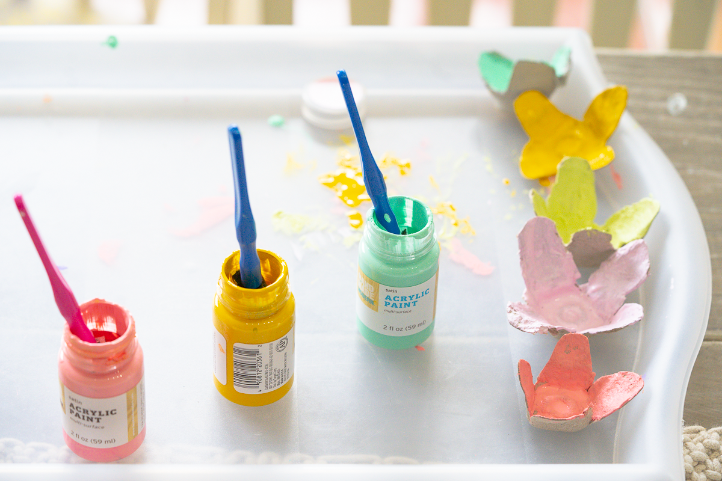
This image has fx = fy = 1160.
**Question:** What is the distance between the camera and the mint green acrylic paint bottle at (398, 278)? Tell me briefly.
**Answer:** About 54.3 cm.

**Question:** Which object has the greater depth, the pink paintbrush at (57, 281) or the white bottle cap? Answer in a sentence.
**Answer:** I'd go with the white bottle cap.

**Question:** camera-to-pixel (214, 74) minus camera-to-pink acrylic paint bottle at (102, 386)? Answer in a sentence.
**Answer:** Pixel (214, 74) is 24.3 cm farther back.

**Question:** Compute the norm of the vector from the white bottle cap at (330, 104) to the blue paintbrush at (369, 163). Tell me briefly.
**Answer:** About 18.5 cm, straight-line.

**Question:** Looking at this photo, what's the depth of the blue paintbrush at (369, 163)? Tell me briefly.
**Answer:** Somewhere near 53.3 cm.

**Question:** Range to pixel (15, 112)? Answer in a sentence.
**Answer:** It's about 69.7 cm away.

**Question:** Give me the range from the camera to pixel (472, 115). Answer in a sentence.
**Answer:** I'd say 73.0 cm.

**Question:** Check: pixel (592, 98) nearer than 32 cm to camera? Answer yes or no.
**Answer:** No

